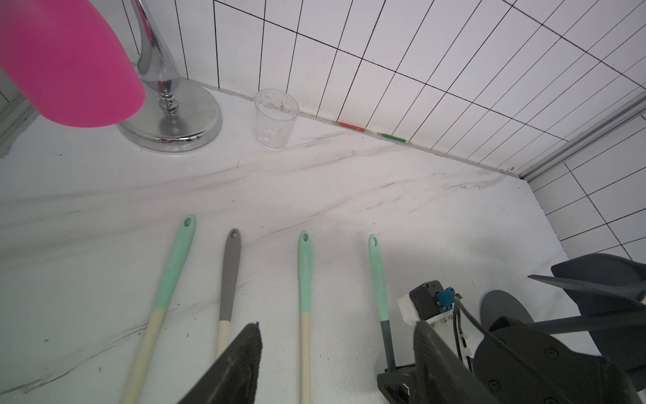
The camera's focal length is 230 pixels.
The gap from the gripper tips to the marble is around 14.0 inches.
The gap from the gripper tips to the smooth mint handle @ x=185, y=233 is around 11.0 inches.
